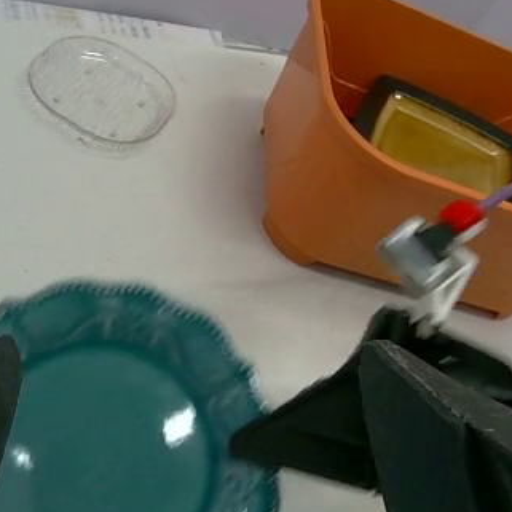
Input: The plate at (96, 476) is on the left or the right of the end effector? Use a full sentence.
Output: The lateral correction needed for the plate at (96, 476) is to the left.
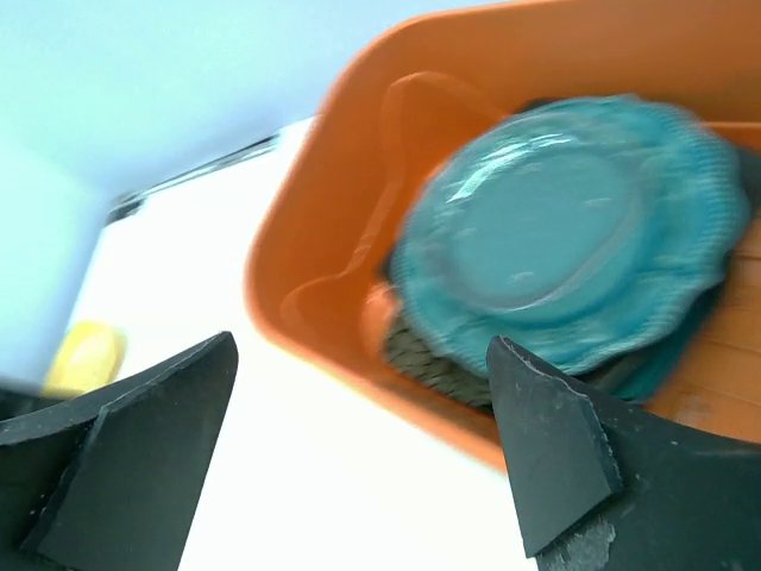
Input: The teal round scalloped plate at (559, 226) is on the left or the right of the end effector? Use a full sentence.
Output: The lateral correction needed for the teal round scalloped plate at (559, 226) is to the right.
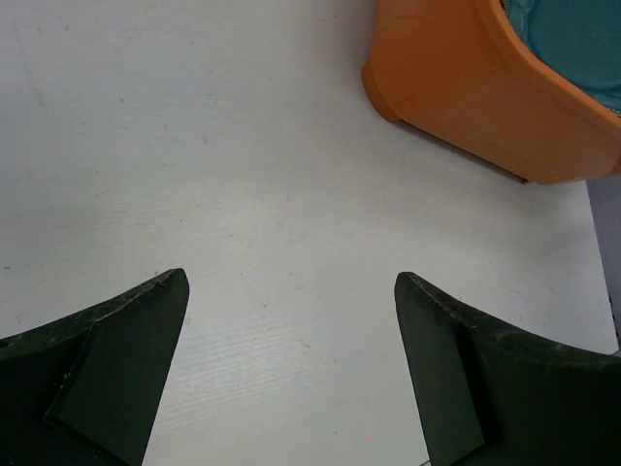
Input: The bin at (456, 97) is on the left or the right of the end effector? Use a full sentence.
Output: The lateral correction needed for the bin at (456, 97) is to the right.
